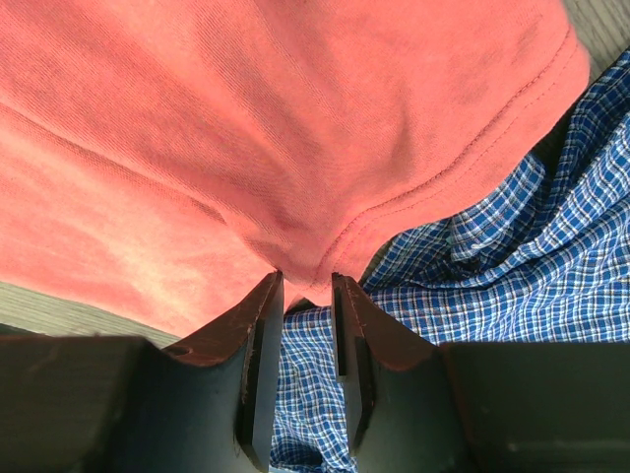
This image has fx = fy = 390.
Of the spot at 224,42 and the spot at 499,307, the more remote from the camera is the spot at 499,307.
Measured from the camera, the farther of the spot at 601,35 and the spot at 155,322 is the spot at 155,322.
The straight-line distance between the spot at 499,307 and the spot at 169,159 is fifteen centimetres.
